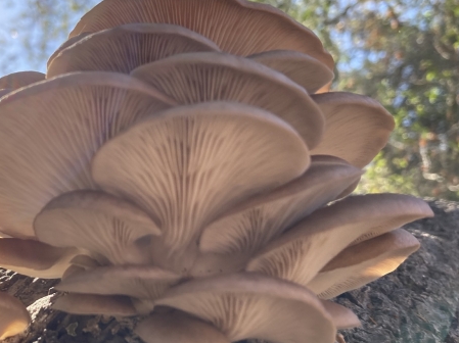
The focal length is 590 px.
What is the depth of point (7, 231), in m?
0.227
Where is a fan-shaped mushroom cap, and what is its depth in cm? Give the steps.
Position in the image: (207, 18)
Opposite edges: (100, 2), (321, 43)
Span in the image = √((321 - 100)² + (43 - 2)²) = 225 px
Real span ≈ 8.4 cm
Depth = focal length · real span / span in the image = 590 · 8.4 / 225 = 22.0 cm
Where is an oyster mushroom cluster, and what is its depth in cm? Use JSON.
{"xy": [178, 177], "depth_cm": 19.6}
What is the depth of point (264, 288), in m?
0.170
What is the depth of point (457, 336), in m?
0.262
